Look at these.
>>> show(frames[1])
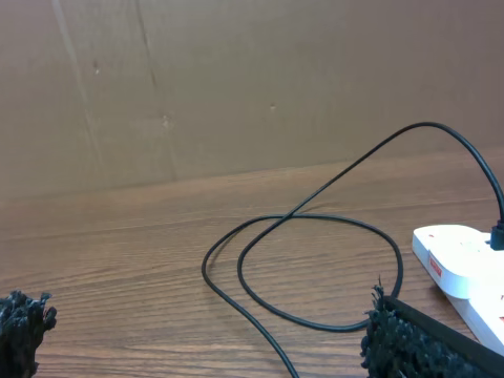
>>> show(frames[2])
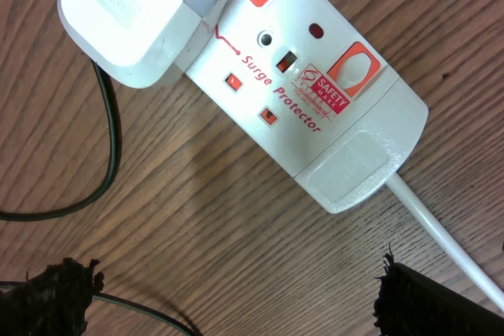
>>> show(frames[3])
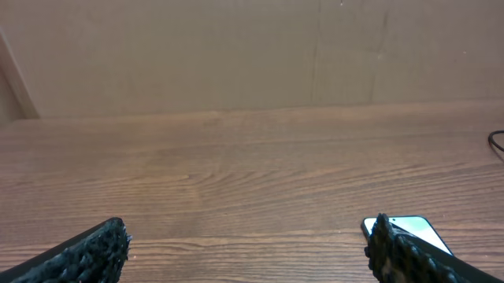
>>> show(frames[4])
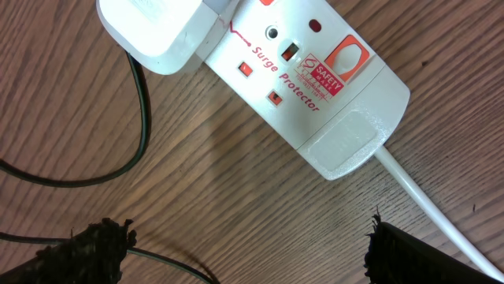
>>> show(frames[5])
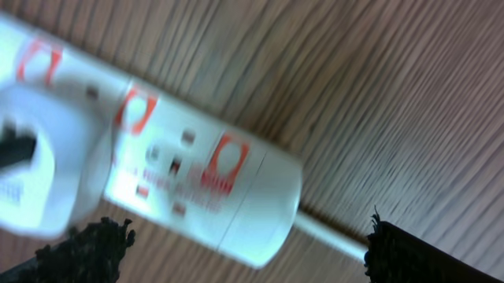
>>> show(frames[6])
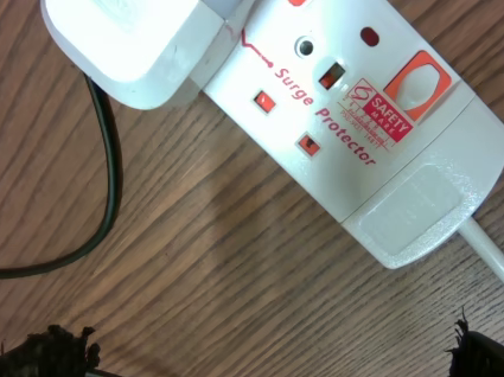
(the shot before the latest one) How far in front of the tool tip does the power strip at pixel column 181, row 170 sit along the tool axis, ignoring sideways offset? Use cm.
The approach depth from the fingertips to the power strip at pixel column 181, row 170 is about 4.4cm.
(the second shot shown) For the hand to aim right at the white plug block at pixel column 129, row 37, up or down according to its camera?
In the gripper's camera frame, the direction toward the white plug block at pixel column 129, row 37 is up.
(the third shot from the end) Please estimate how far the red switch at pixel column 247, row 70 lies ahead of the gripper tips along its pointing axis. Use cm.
The forward distance from the fingertips along the gripper's pointing direction to the red switch at pixel column 247, row 70 is 6.8cm.
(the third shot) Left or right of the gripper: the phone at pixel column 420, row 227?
To bring the tool in line with the phone at pixel column 420, row 227, nudge it right.
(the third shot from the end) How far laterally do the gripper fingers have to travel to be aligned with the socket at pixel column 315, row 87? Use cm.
The lateral move that lines the hand up with the socket at pixel column 315, row 87 is 3.4cm to the right.
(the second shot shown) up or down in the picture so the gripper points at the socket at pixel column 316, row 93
To point right at the socket at pixel column 316, row 93, the image-frame shift for the gripper is up.
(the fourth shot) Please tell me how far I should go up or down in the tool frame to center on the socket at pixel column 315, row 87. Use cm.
In gripper coordinates, the vertical delta from the gripper's pointing axis to the socket at pixel column 315, row 87 is 4.1cm up.
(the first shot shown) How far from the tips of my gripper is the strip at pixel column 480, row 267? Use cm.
The separation between the fingertips and the strip at pixel column 480, row 267 measures 26.9cm.
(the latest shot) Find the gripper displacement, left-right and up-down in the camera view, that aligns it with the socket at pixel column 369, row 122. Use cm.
To point right at the socket at pixel column 369, row 122, I need to shift 3.4cm to the right and 4.3cm up.
